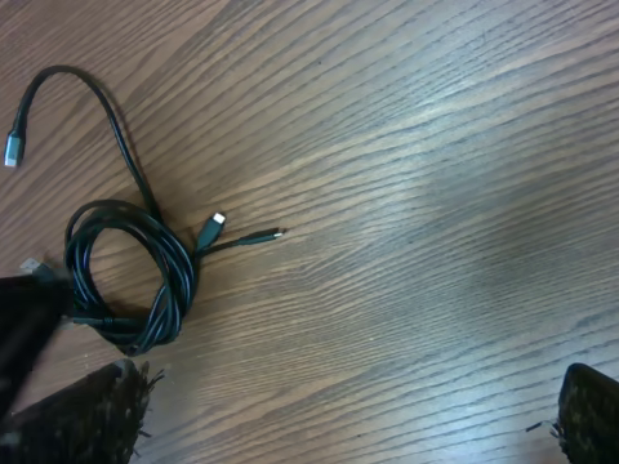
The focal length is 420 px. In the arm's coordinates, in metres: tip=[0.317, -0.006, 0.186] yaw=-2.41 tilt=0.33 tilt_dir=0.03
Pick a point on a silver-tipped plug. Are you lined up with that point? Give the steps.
Silver-tipped plug: pixel (14, 150)
Spot straight below the gripper: (434, 220)
Error right in the image ~ -0.364 m
Error up in the image ~ 0.044 m
Image right, in the arm's axes = (cos(yaw), sin(yaw)) = (cos(-2.41), sin(-2.41)) = (-0.744, -0.668)
Image up, in the arm's axes = (-sin(yaw), cos(yaw)) = (0.668, -0.744)
Move = error right * image right + error up * image up = -0.364 * (-0.744, -0.668) + 0.044 * (0.668, -0.744) = (0.300, 0.210) m
Goal = tip + move = (0.317, -0.006) + (0.300, 0.210) = (0.617, 0.204) m
Length of the move = sqrt(0.300**2 + 0.210**2) = 0.366 m
Lined up (within 0.02 m)? 0.366 >= 0.02, so no
